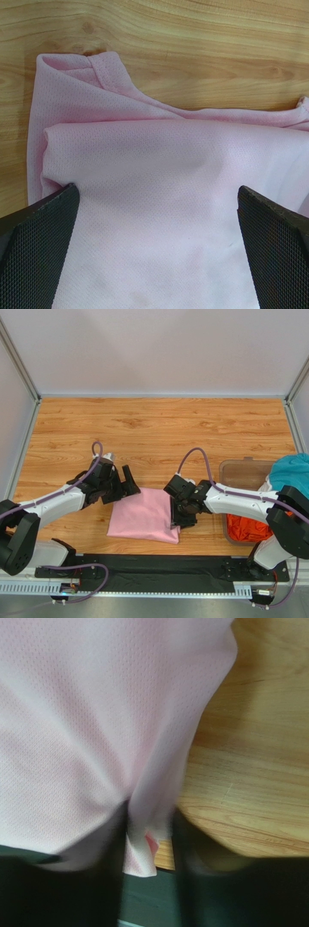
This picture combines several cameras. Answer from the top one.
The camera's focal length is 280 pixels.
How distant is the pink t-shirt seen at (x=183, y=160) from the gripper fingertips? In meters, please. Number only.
0.037
